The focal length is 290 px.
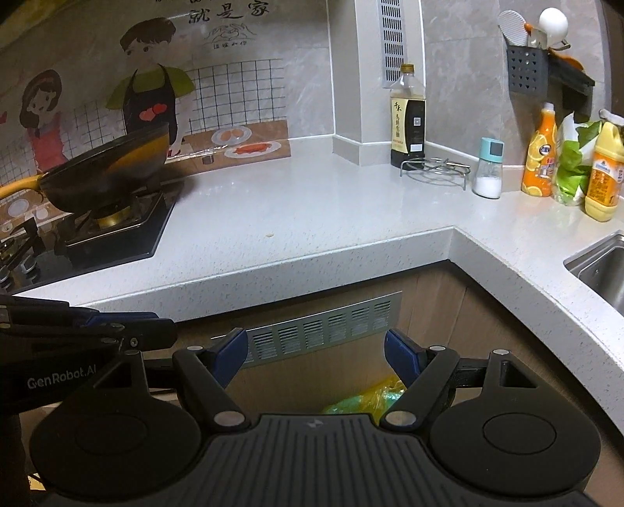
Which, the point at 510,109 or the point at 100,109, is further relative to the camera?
the point at 100,109

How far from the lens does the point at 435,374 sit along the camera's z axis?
0.075 metres

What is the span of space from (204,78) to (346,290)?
70.8 centimetres

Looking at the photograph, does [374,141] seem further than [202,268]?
Yes

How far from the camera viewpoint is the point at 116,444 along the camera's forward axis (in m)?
0.041

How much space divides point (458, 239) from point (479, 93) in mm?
392

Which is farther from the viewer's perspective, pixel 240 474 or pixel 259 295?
pixel 259 295

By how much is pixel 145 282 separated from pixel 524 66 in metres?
0.747

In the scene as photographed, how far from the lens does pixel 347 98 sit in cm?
69.5

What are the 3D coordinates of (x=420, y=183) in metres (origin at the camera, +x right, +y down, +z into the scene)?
(0.225, -0.182, 0.580)

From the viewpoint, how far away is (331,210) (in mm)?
475

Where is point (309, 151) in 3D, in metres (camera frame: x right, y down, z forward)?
(-0.020, -0.357, 0.848)

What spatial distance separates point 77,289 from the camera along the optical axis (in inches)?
12.42

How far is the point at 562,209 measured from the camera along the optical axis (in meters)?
0.464

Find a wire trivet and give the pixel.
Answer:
(436, 169)

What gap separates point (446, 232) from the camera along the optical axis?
395mm

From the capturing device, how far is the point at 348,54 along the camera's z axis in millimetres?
609

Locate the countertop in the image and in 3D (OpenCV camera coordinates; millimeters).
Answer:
(312, 218), at (-6, -77, 451)

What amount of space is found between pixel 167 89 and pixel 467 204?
0.812 metres

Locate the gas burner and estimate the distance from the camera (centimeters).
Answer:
(112, 222), 48.0 centimeters

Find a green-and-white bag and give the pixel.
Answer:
(573, 163)
